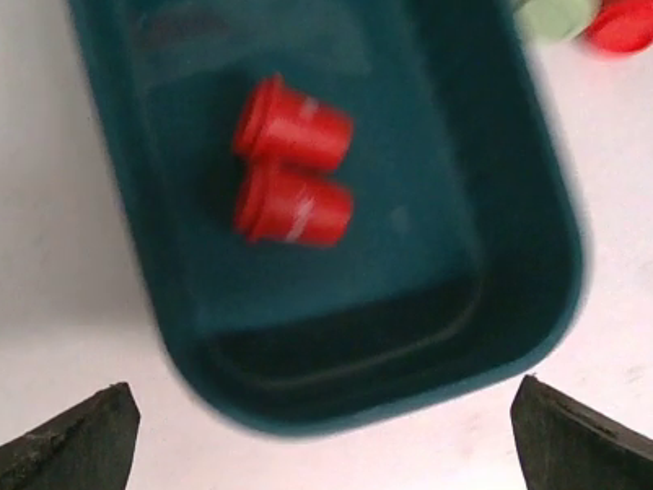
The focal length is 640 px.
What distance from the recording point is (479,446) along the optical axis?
0.294 meters

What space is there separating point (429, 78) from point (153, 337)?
6.94 inches

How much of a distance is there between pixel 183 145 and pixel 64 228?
6.4cm

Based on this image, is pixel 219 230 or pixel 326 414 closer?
pixel 326 414

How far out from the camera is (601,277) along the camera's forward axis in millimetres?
324

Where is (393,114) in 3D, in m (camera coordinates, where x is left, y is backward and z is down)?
(-0.031, -0.310, -0.061)

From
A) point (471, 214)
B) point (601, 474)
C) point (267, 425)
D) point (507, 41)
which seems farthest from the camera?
point (471, 214)

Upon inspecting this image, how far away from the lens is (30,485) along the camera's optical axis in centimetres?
8.7

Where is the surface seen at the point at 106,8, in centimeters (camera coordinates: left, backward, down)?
(9.5, -27.8, -10.1)

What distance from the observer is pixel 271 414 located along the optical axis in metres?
0.228

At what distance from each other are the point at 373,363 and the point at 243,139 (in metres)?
0.114

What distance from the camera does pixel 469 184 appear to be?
1.000ft

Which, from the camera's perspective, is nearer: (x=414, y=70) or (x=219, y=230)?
(x=219, y=230)

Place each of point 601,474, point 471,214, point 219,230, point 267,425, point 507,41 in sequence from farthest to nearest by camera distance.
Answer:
point 471,214, point 219,230, point 507,41, point 267,425, point 601,474

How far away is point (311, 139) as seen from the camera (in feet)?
0.899

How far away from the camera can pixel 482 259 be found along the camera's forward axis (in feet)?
0.992

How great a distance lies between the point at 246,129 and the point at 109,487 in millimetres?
174

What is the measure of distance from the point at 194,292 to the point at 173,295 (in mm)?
25

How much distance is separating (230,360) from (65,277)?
80 millimetres

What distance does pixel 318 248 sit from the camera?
0.292 metres

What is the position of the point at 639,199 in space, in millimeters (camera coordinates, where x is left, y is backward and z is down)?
(-158, -336, -22)

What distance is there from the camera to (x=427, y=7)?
0.306 metres

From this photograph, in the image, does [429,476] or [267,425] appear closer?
[267,425]
